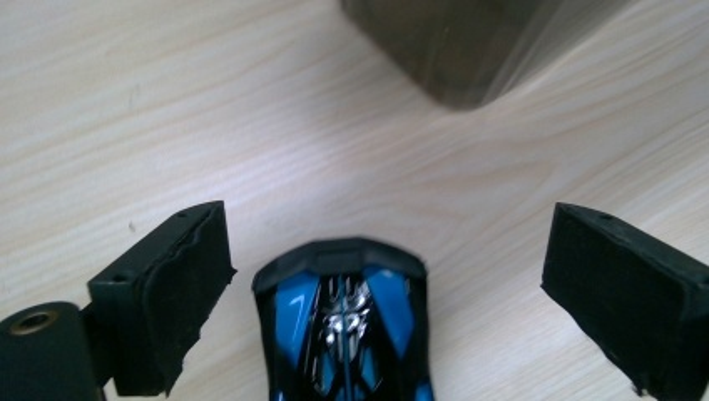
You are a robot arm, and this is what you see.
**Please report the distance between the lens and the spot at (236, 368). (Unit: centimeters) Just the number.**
16.1

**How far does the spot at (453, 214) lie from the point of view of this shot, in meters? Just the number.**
0.180

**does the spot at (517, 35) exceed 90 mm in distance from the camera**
yes

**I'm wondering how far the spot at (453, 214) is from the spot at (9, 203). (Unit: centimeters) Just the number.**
23.3

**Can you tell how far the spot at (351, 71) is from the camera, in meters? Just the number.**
0.211

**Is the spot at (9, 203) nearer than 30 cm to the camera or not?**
yes

